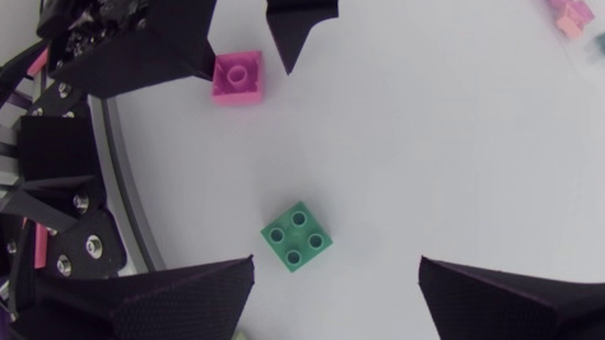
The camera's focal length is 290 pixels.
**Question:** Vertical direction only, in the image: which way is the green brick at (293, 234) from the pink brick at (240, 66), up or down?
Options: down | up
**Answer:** down

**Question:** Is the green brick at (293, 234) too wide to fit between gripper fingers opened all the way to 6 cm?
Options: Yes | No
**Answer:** No

